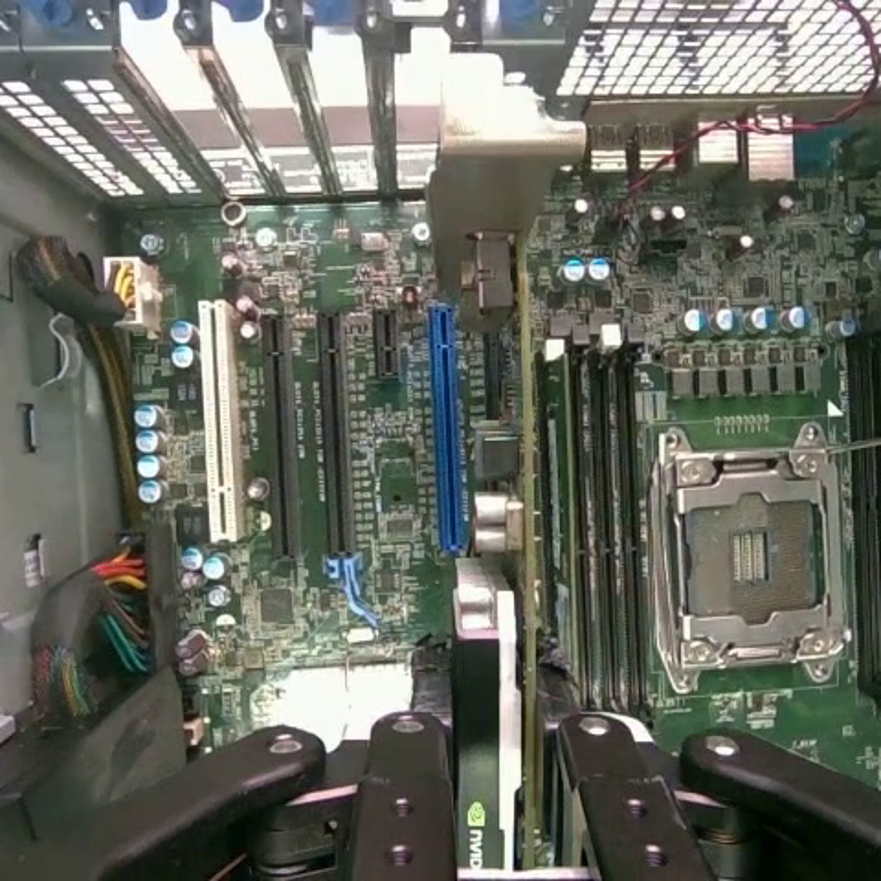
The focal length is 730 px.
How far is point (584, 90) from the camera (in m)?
0.235
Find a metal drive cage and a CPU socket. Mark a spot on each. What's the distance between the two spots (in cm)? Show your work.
Metal drive cage: at (180, 101), depth: about 18.9 cm
CPU socket: at (746, 522), depth: about 27.9 cm
Offset across the image: about 22.1 cm
Depth offset = 27.9 - 18.9 = 9.0 cm
Total distance = sqrt(offset across the image^2 + depth offset^2) = sqrt(22.1^2 + 9.0^2) = 23.9 cm
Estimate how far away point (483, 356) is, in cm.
27.3
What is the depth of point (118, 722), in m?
0.200
